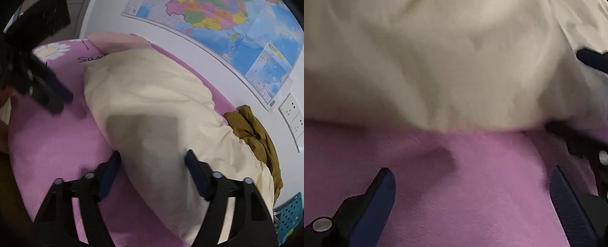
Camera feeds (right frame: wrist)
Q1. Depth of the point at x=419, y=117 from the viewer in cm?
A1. Approximately 13.0cm.

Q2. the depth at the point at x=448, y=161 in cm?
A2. Approximately 14.3cm.

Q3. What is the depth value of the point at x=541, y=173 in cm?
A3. Approximately 17.6cm.

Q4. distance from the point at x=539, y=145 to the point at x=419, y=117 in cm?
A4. Approximately 9.7cm.

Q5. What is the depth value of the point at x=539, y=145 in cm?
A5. Approximately 18.8cm.

